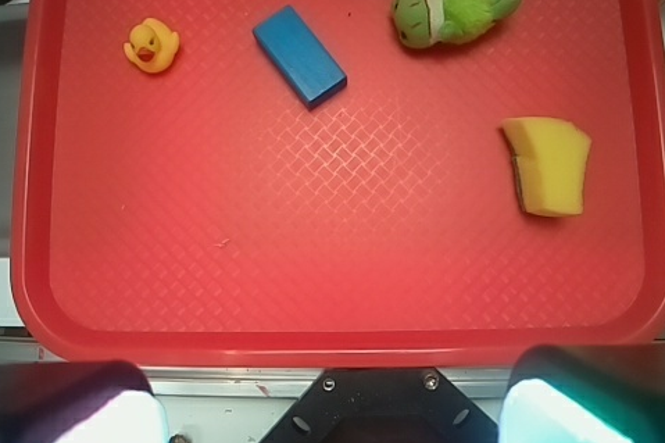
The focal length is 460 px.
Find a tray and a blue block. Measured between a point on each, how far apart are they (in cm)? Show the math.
Tray: at (354, 338), depth ≈ 27.5 cm
Blue block: at (300, 56), depth ≈ 28.5 cm
Gap in the image plane ≈ 17.6 cm
Depth gap = 28.5 − 27.5 = 1.0 cm
Straight-line distance = √(gap in the image plane² + depth gap²) = √(17.6² + 1.0²) = 17.6 cm
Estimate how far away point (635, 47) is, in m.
0.281
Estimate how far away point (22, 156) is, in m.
0.284
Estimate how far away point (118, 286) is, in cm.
28.7
